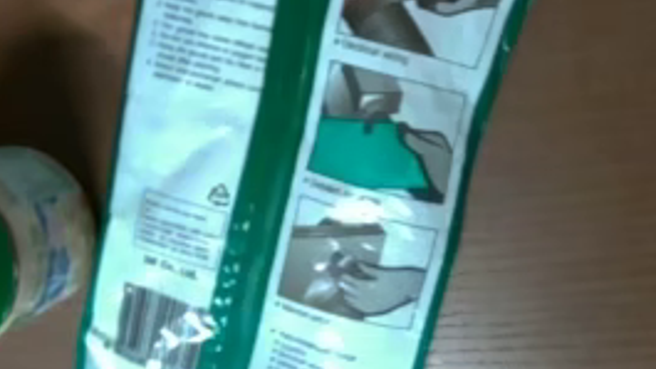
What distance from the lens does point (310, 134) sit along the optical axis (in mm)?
283

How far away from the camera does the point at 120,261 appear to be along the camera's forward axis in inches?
12.19

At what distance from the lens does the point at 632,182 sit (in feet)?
0.906

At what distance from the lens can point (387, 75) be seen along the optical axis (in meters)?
0.274

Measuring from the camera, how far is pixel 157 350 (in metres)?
0.308

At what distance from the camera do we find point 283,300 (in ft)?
0.956

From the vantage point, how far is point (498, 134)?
0.930 feet

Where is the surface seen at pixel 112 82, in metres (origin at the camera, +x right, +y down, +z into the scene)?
(-0.081, -0.038, 0.312)

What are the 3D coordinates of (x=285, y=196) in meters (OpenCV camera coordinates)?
(-0.015, 0.005, 0.287)

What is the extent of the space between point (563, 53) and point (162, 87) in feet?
0.464

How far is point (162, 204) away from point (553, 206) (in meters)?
0.142

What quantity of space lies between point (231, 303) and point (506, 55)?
13.2 cm

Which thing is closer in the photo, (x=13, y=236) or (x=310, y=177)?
(x=13, y=236)

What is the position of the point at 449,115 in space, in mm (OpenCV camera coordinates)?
(41, -23, 275)

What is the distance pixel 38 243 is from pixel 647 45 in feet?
0.707

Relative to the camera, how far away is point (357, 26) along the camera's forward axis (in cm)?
27.5

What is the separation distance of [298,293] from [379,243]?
1.40 inches

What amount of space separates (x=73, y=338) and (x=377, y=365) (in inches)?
5.20

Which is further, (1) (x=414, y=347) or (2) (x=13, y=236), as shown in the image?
(1) (x=414, y=347)

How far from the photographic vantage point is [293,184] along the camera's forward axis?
0.286 meters
